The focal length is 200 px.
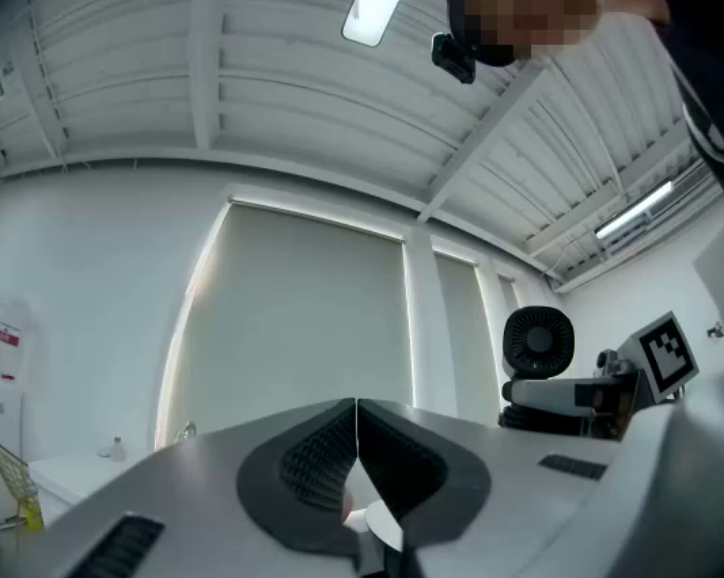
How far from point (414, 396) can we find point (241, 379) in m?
1.24

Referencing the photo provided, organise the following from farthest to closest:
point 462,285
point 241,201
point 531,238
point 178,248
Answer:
1. point 531,238
2. point 462,285
3. point 241,201
4. point 178,248

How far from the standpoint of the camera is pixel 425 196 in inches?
76.07

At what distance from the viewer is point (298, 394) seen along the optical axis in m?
1.15

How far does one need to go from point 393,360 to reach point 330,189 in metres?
1.57

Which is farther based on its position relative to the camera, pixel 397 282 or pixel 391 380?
pixel 397 282

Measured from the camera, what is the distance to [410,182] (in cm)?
189.1

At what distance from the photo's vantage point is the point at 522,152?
143.7cm

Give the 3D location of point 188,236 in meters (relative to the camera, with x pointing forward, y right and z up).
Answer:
(1.150, -1.200, 0.376)

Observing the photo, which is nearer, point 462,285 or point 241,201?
point 241,201

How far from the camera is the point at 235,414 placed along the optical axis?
37.23 inches

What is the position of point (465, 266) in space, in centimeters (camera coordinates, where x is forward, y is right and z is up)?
(236.5, 126.5, 28.3)

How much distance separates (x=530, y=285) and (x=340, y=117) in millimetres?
3318

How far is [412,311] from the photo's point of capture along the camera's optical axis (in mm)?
1737

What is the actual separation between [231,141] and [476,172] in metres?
2.22

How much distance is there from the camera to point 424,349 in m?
1.50

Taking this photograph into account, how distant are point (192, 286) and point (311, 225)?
3.469 ft

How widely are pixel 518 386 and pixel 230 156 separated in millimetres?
1991

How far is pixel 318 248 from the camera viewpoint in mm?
1660

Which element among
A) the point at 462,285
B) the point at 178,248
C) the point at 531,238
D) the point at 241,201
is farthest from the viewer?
the point at 531,238

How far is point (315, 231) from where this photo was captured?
1.73m

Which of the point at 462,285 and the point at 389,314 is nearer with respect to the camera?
the point at 389,314

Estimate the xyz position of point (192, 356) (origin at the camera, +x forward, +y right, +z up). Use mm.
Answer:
(974, -1012, -392)
